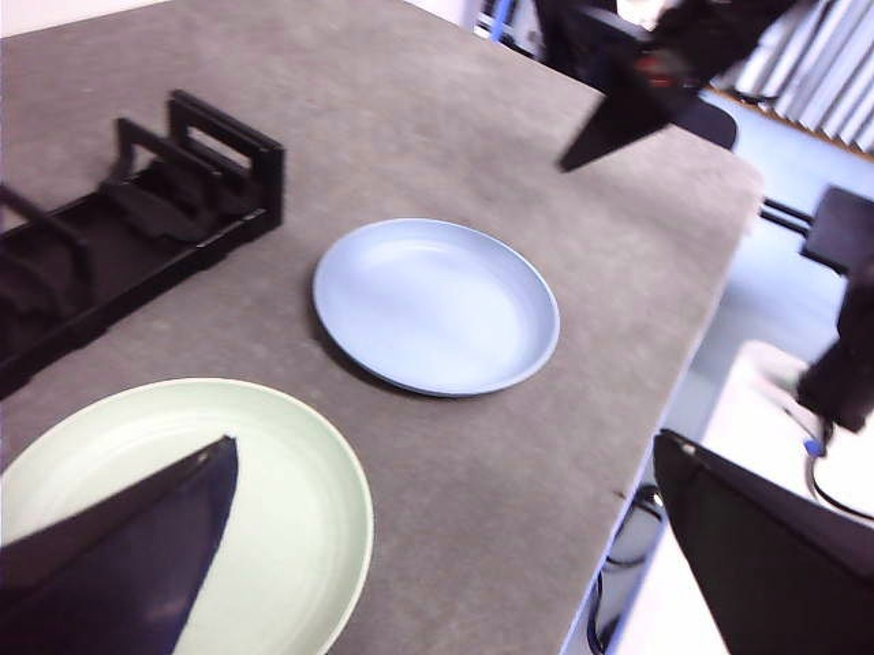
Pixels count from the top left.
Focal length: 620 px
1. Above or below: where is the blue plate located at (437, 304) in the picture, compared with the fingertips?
Above
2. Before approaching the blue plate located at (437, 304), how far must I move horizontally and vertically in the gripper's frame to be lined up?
0.8 centimetres to the left, 9.3 centimetres down
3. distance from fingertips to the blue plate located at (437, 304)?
Approximately 39.3 centimetres
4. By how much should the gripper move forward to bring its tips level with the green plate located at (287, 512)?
Approximately 19.3 centimetres
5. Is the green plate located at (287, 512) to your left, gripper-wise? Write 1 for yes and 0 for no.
1
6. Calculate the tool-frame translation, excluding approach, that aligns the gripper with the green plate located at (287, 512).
9.5 centimetres to the left, 16.0 centimetres down
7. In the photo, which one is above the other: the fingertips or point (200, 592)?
The fingertips
